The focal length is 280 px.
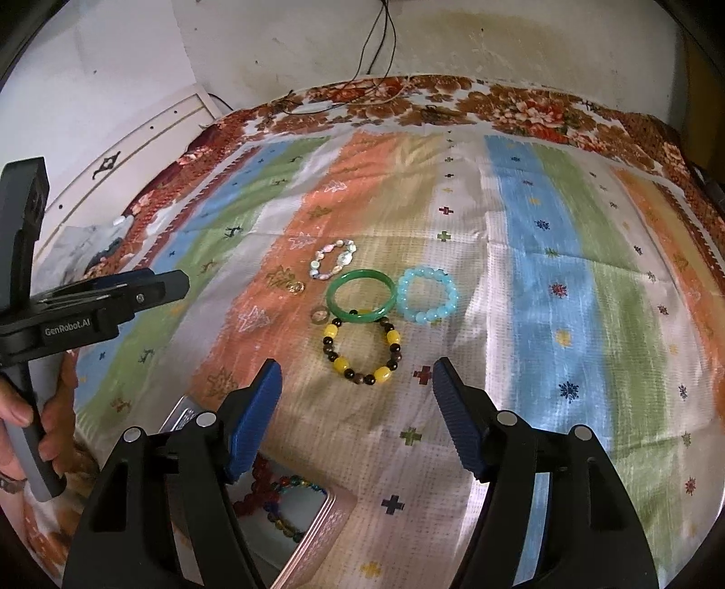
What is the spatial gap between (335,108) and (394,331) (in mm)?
835

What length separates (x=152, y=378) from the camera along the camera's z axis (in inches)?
10.31

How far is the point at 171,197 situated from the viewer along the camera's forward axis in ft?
2.021

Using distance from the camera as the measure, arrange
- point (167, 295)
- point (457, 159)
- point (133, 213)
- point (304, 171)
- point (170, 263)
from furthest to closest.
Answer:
point (133, 213), point (304, 171), point (457, 159), point (170, 263), point (167, 295)

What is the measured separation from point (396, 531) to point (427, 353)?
15.7 centimetres

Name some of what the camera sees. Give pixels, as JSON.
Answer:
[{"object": "red bead bracelet", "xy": [258, 480]}, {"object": "pale blue bead bracelet", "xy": [404, 290]}, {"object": "small ring", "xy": [318, 313]}, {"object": "yellow-and-black bead bracelet", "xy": [341, 362]}, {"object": "green bangle", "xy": [362, 275]}, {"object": "pearl bracelet", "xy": [332, 260]}]

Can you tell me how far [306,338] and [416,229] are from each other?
0.193m

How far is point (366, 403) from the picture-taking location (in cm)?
22.3

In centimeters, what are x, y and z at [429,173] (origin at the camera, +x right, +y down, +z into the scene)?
(11.7, -21.3, 43.9)

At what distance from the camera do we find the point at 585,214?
12.74 inches

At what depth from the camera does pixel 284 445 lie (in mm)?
208

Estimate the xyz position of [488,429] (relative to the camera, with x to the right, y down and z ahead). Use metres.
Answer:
(0.037, 0.038, 0.068)

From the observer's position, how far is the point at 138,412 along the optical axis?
0.233m

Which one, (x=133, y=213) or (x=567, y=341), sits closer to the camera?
(x=567, y=341)

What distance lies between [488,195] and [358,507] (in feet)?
1.370

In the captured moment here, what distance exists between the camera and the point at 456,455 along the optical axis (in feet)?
0.575

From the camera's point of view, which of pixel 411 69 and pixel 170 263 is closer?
pixel 170 263

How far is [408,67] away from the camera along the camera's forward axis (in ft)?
2.390
